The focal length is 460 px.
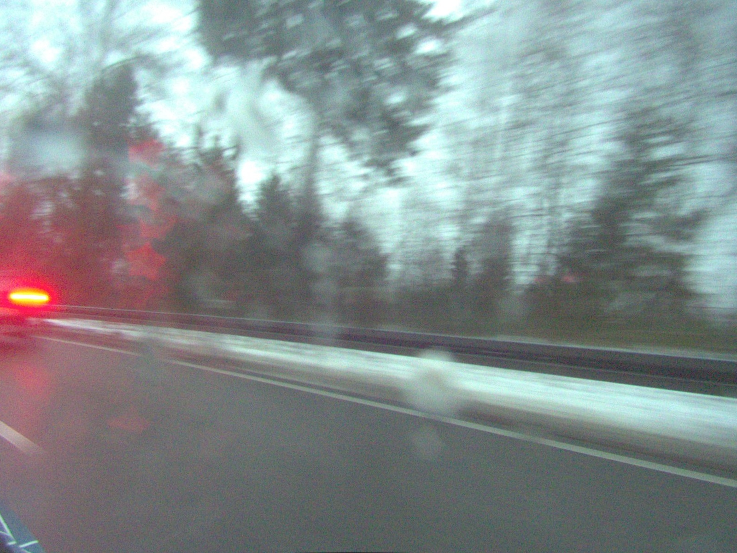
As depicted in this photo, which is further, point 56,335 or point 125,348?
point 125,348

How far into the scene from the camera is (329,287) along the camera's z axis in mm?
11628

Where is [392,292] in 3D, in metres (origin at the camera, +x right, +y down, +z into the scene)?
(0.56, 0.37, 10.83)

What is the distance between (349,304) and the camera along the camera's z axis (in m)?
11.5

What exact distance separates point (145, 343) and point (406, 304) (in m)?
5.86

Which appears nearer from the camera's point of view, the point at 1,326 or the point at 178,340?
the point at 1,326

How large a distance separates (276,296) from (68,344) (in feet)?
20.9

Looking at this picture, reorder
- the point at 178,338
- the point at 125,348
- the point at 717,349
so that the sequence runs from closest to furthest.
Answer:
the point at 717,349 < the point at 125,348 < the point at 178,338

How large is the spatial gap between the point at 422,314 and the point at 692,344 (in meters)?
4.83

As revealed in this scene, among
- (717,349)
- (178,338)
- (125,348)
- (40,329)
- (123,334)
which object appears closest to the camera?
(717,349)

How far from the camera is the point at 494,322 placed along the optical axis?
29.5 ft

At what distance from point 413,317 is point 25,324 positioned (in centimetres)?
745

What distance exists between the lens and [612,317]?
780cm

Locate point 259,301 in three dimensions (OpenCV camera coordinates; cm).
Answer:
(-316, 69, 1324)

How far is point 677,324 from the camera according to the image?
26.4 ft

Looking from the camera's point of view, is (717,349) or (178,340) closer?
(717,349)

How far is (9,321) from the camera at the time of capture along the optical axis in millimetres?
7674

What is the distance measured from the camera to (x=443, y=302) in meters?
9.64

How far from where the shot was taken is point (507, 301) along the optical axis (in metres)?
9.20

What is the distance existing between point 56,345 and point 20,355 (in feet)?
4.82

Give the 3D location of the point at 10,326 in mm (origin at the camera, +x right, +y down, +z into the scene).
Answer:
(-6136, 831, 7707)

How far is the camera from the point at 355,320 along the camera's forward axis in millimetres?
10364

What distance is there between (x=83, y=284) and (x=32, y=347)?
1524cm
